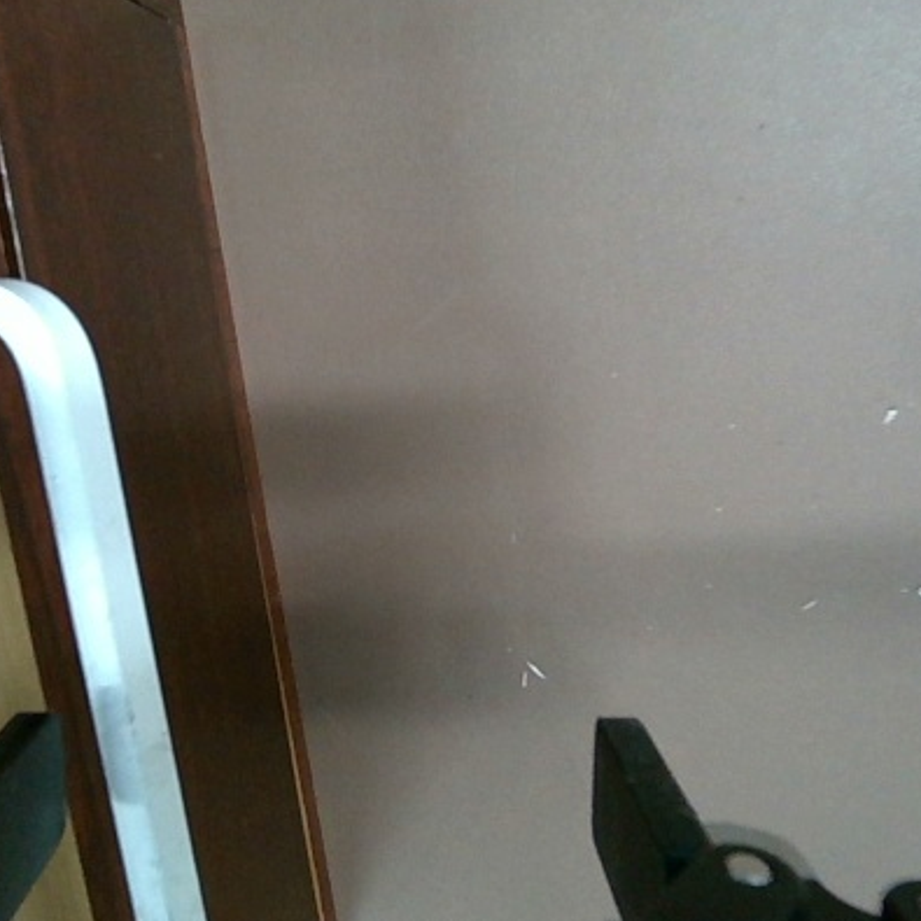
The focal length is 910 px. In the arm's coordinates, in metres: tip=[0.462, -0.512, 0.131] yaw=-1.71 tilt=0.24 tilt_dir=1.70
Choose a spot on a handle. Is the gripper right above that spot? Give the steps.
Handle: pixel (43, 334)
Spot straight below the gripper: (452, 548)
Gap right in the image ~ -0.040 m
Gap up in the image ~ 0.079 m
Image right, in the arm's axes = (cos(yaw), sin(yaw)) = (cos(-1.71), sin(-1.71)) = (-0.139, -0.990)
Image up, in the arm's axes = (-sin(yaw), cos(yaw)) = (0.990, -0.139)
Move = gap right * image right + gap up * image up = -0.040 * (-0.139, -0.990) + 0.079 * (0.990, -0.139) = (0.084, 0.029) m
New position = tip + move = (0.462, -0.512) + (0.084, 0.029) = (0.546, -0.483) m
Distance to move = sqrt(0.084**2 + 0.029**2) = 0.089 m
Lined up (within 0.02 m)? 0.089 >= 0.02, so no
